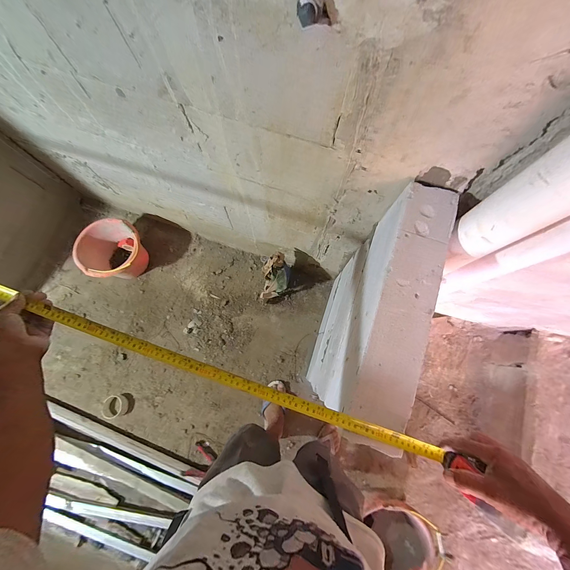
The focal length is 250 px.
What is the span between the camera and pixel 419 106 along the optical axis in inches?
15.12

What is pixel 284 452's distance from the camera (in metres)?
1.08

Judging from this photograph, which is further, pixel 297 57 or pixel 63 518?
pixel 63 518

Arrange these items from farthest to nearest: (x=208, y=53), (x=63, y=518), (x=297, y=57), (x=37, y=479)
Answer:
(x=63, y=518) → (x=208, y=53) → (x=297, y=57) → (x=37, y=479)

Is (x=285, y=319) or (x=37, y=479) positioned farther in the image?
(x=285, y=319)

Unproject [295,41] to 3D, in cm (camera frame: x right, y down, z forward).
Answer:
(1.6, -35.5, 36.3)

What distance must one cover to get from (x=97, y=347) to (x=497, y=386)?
1.89 meters

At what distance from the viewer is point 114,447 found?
1100 mm

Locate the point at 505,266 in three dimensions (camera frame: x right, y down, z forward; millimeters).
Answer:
(457, -39, 516)

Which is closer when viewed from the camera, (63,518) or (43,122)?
(43,122)

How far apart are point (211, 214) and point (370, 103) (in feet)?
2.63

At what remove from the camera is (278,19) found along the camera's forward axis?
1.133 ft

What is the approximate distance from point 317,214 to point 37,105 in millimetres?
884

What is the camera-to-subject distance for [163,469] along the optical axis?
1.08 metres

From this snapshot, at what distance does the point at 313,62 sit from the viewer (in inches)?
14.92

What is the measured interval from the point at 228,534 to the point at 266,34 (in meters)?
0.66

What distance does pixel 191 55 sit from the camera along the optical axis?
0.44 metres

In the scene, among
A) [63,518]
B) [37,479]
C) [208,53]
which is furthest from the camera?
[63,518]

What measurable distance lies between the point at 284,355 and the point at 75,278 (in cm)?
114.5

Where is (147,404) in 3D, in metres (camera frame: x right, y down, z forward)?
(-0.640, 0.552, 1.152)

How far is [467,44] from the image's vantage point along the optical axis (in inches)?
11.90

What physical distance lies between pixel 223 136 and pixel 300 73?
26.3 cm

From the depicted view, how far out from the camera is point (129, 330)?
122.9cm
